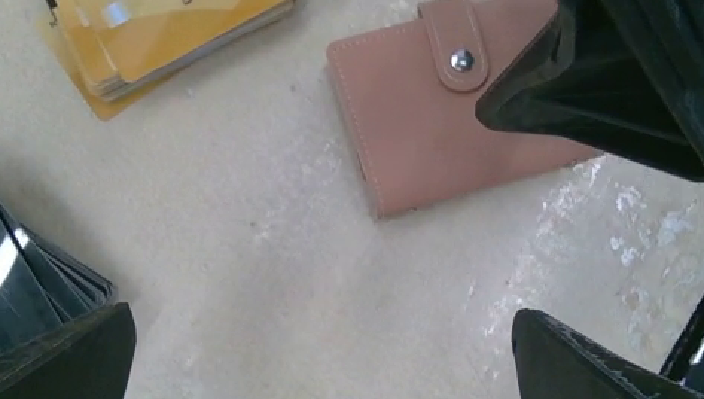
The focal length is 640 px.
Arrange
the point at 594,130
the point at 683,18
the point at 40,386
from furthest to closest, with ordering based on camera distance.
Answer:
the point at 594,130, the point at 683,18, the point at 40,386

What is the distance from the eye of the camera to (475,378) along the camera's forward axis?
273 millimetres

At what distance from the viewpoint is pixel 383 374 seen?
27.0 centimetres

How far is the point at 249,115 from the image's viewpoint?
0.909 ft

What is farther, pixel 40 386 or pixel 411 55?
pixel 411 55

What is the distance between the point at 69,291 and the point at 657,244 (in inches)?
9.74

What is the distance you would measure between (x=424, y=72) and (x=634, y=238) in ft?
0.40

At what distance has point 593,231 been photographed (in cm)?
28.4

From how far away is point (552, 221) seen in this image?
28.3cm

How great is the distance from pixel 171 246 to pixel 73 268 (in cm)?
3.9

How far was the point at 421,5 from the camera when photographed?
271mm

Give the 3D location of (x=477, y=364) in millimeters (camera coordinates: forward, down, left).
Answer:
(273, 71, -54)

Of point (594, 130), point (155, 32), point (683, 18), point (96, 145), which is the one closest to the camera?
point (683, 18)

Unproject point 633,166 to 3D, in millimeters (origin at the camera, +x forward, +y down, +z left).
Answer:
(289, -15, -128)

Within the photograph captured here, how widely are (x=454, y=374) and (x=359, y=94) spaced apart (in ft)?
0.41

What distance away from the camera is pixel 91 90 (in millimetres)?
254

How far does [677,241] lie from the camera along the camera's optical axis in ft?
0.94

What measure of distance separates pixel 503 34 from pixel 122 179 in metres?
0.17

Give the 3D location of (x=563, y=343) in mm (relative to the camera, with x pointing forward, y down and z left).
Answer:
(114, 26, -38)

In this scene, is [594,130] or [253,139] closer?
[594,130]

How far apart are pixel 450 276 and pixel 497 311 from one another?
0.085 feet

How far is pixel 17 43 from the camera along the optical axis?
272 millimetres
